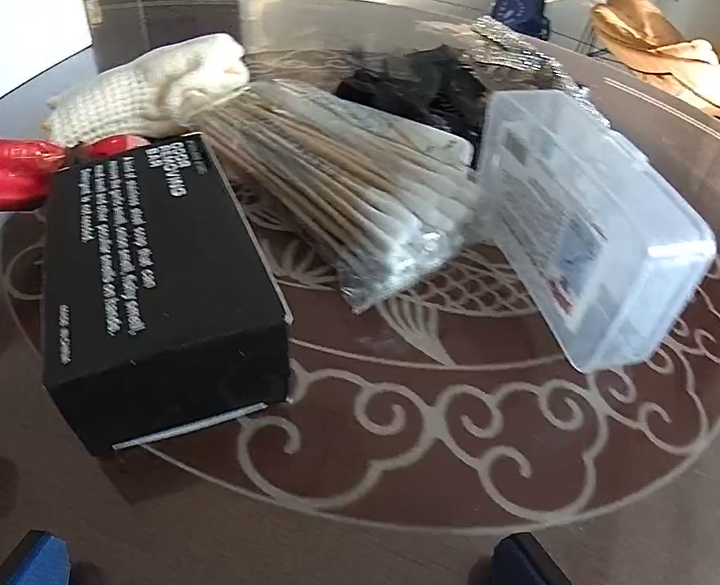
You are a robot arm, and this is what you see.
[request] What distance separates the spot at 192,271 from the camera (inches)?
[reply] 4.8 in
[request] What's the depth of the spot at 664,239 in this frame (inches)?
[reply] 4.8 in
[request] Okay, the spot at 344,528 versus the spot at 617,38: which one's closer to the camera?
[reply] The spot at 344,528
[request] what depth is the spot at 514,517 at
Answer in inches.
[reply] 4.9 in
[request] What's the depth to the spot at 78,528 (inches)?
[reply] 4.1 in
